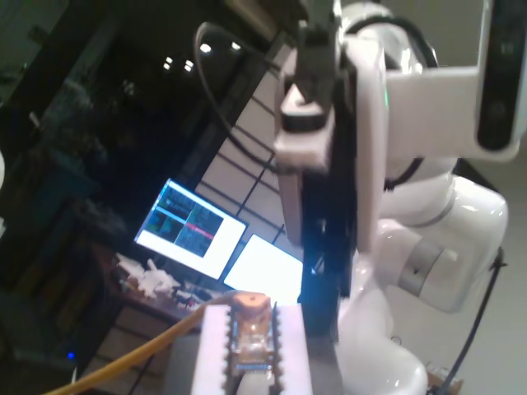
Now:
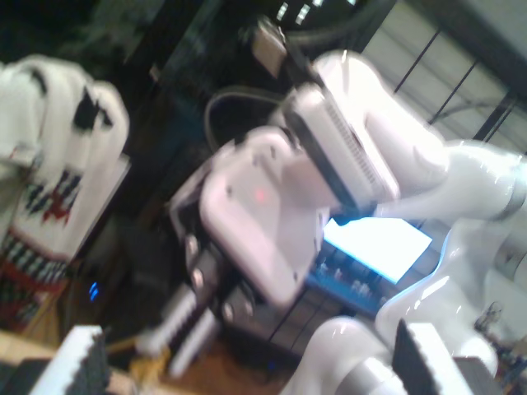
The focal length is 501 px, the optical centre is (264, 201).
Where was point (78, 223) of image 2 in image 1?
out of view
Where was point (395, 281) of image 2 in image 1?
hidden
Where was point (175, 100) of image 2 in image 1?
[57, 154]
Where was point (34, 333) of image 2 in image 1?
out of view
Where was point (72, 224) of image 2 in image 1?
out of view
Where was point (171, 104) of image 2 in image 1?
[52, 158]
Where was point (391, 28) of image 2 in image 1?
[276, 79]
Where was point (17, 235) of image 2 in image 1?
out of view
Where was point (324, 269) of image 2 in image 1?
hidden
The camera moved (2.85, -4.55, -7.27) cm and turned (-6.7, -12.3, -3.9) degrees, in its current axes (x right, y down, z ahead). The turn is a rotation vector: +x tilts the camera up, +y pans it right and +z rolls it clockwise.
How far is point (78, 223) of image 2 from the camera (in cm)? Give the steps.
In image 1: out of view, so can't triangulate
Estimated depth ≈ 117.5 cm
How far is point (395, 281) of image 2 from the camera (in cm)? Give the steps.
In image 1: hidden, so can't triangulate
Estimated depth ≈ 263.6 cm
